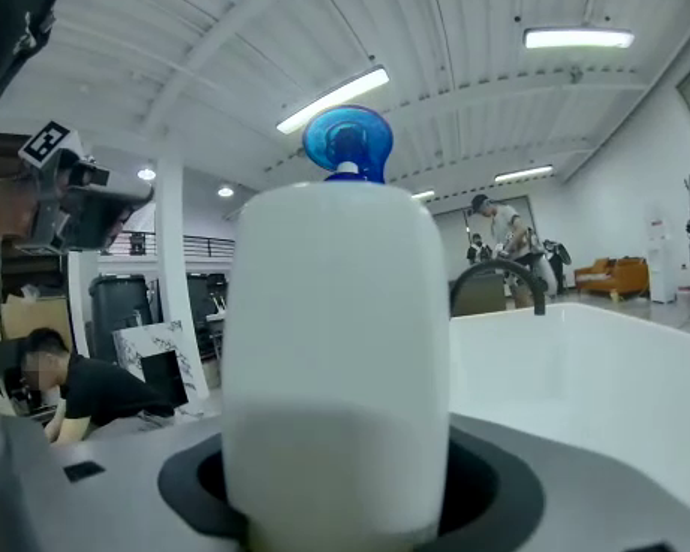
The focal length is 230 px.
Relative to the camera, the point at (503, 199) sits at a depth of 186.8 inches.
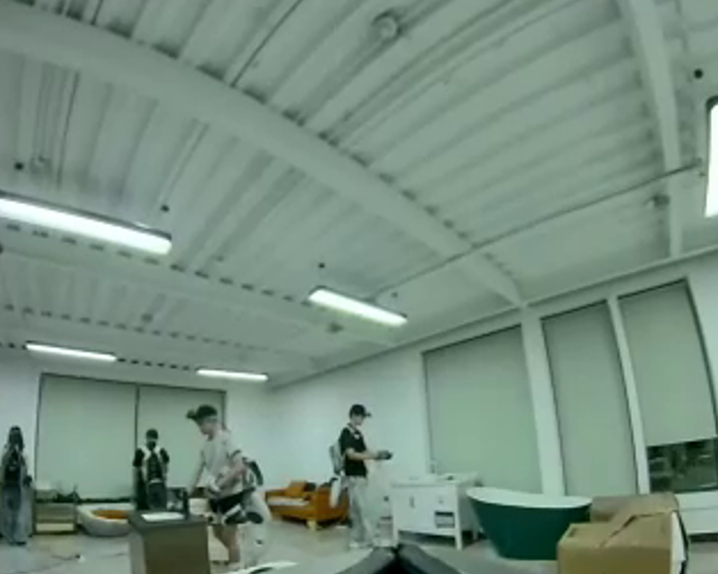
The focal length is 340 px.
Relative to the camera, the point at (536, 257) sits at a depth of 124.5 inches.
